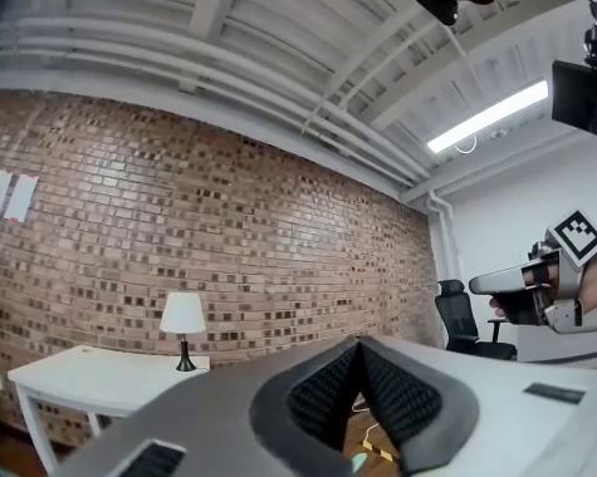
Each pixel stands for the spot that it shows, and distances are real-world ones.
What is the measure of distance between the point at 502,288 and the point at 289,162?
1.678 metres

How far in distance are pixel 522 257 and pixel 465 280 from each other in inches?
31.33

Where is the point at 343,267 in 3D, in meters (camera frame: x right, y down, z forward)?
(0.385, 0.258, 1.595)

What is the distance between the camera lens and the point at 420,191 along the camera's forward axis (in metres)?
2.053

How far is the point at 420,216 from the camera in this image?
2505mm

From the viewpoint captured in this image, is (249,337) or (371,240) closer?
(249,337)

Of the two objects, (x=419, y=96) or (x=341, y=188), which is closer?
(x=419, y=96)

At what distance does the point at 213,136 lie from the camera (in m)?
1.361

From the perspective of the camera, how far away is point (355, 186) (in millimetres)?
1944

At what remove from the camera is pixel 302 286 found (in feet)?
4.535

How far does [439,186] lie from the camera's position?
183.5 centimetres

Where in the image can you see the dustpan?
(357,461)

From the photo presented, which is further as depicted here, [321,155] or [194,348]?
[321,155]

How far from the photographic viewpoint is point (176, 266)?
3.504 ft

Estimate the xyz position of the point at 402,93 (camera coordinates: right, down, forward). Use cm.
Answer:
(77.7, -121.6, 117.4)

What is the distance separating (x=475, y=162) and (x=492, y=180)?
63.5 centimetres

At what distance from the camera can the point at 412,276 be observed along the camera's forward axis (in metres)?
2.034

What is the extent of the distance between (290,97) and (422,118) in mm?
1400
